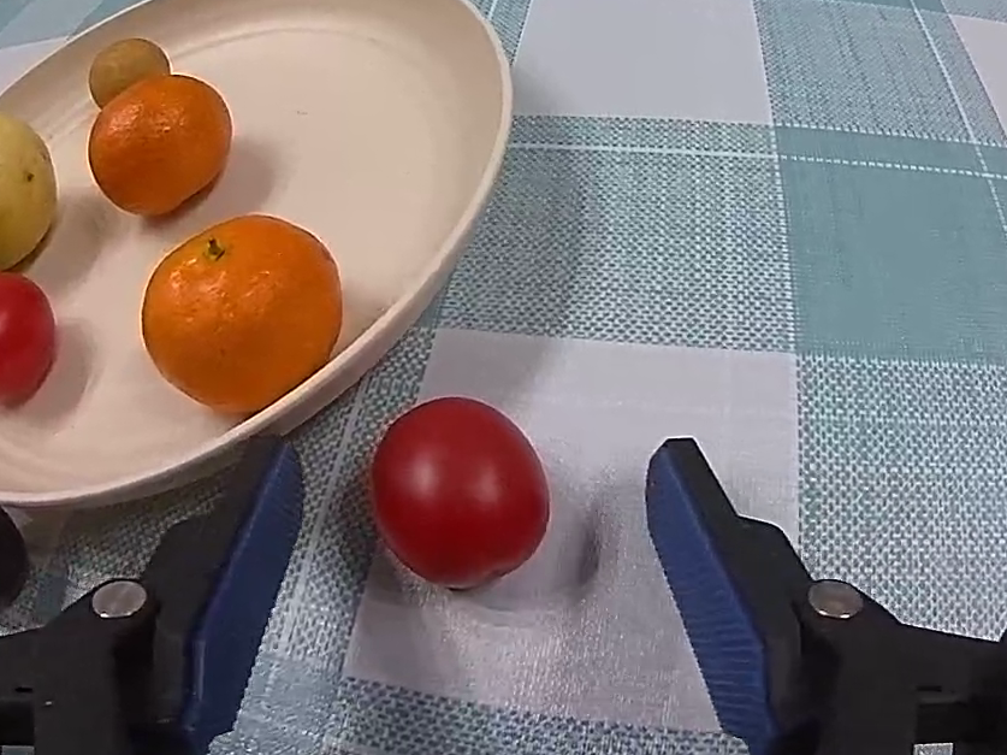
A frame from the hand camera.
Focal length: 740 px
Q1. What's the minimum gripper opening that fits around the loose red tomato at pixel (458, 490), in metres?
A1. 0.029 metres wide.

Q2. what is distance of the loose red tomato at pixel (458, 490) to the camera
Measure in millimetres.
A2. It's roughly 108 millimetres from the lens.

